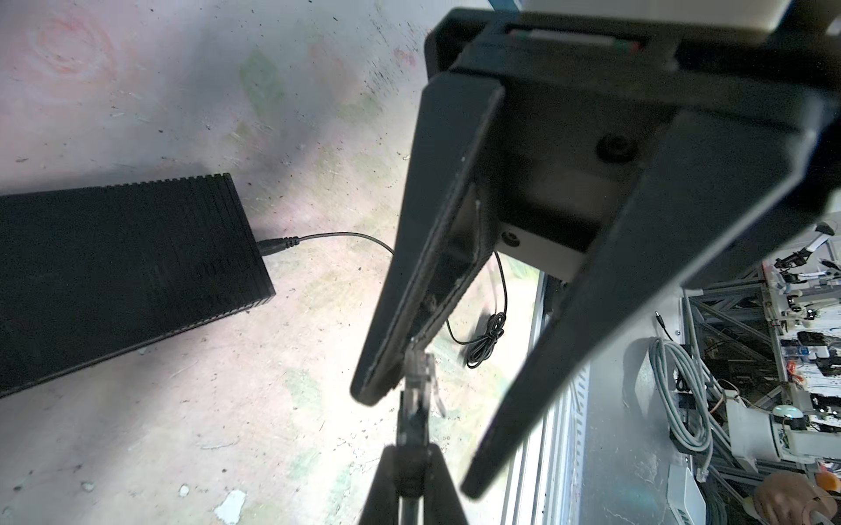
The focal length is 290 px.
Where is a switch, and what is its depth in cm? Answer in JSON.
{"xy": [127, 277], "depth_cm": 12.6}
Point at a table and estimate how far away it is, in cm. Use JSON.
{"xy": [273, 432], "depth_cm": 17.2}
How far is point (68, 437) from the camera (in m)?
0.126
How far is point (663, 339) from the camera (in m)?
0.549
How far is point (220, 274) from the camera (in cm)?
14.7
